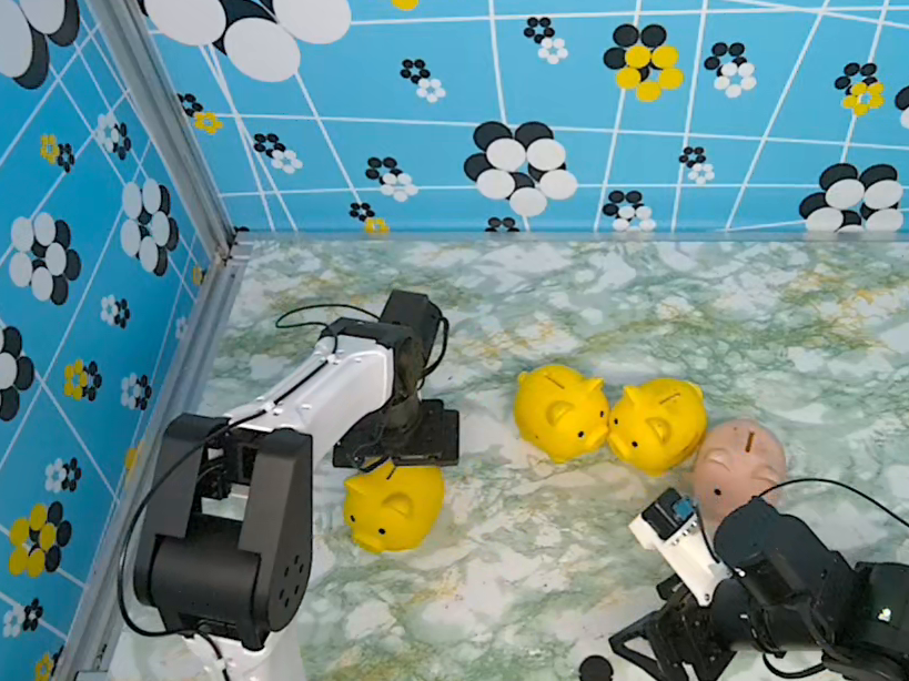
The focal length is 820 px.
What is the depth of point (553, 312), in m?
1.143
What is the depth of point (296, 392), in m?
0.589
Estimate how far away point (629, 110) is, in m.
1.108
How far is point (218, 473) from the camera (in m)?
0.545
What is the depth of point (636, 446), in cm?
92.0
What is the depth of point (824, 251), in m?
1.216
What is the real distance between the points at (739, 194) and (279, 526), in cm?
89.7
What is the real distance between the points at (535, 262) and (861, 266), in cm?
47.7
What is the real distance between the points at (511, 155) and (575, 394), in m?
0.394
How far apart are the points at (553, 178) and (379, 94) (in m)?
0.273
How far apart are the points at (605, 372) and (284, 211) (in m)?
0.552
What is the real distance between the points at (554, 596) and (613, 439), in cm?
18.4
